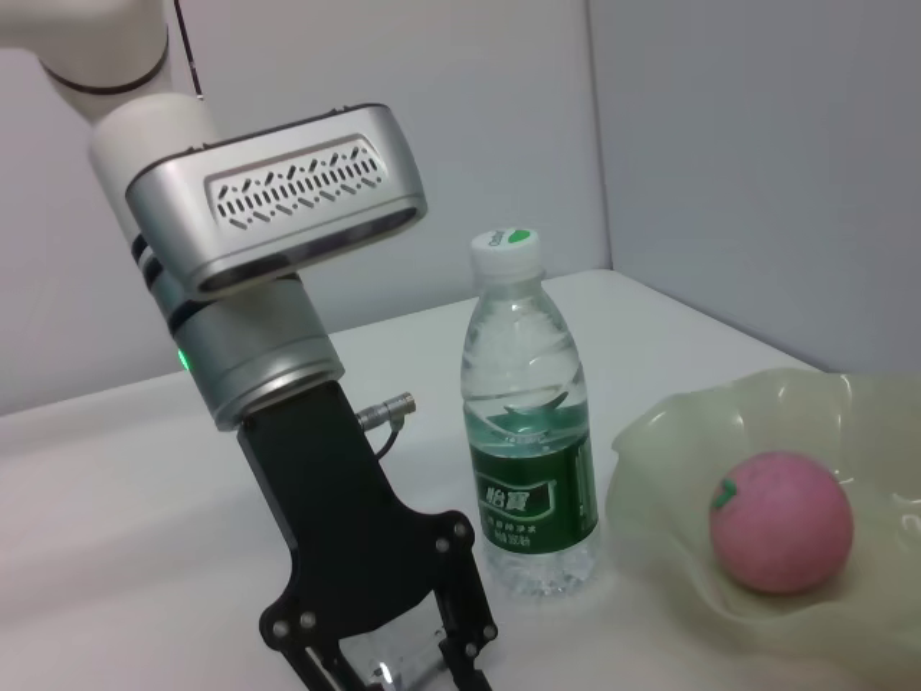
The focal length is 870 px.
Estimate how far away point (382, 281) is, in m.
0.852
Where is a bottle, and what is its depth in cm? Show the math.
Pixel: (530, 434)
Edges: (508, 229), (543, 596)
Size in the image = sqrt((543 - 508)^2 + (596 - 229)^2) = 369 px
Physical size ≈ 17.9 cm
Distance = focal length * physical size / size in the image = 870 * 17.9 / 369 = 42.2 cm
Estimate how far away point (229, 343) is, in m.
0.313
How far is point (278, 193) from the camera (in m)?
0.275
